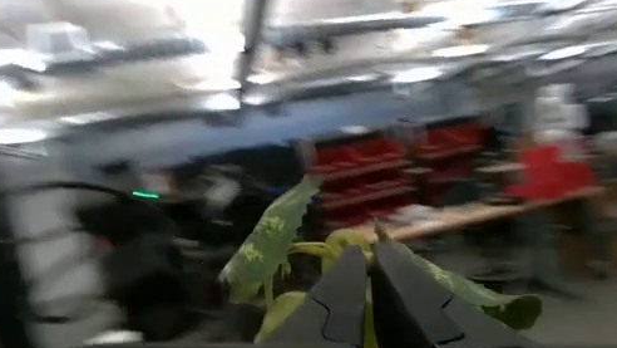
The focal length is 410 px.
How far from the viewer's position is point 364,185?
179.74 inches

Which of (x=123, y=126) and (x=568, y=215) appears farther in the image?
(x=123, y=126)

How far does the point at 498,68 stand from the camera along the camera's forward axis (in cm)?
481.8

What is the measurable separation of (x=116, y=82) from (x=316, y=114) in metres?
2.198

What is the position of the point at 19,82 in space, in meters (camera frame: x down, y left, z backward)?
(-0.930, 2.943, -4.251)

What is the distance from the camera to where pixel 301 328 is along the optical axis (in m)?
0.061

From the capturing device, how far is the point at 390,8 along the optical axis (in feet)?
13.757

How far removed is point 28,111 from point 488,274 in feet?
15.672

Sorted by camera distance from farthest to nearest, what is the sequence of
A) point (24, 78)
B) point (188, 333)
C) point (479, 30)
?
point (479, 30) > point (24, 78) > point (188, 333)

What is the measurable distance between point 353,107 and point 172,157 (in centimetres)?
217.5

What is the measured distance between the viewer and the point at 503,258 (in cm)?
345.8

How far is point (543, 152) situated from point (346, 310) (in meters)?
3.249

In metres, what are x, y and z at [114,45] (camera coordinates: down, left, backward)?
(-1.207, 1.827, -3.930)

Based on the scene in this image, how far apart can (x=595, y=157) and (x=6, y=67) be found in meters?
5.259

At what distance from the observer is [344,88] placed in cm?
488.0

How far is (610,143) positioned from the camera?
3.138 meters

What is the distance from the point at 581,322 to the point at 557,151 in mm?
1168

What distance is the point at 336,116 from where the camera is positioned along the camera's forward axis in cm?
486.4

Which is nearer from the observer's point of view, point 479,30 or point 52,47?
point 52,47

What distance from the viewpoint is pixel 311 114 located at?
4847 millimetres

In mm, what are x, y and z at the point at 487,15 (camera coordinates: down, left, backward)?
(-1689, -1915, -4288)

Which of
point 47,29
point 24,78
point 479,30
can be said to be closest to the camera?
point 47,29

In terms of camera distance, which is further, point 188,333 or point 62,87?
point 62,87
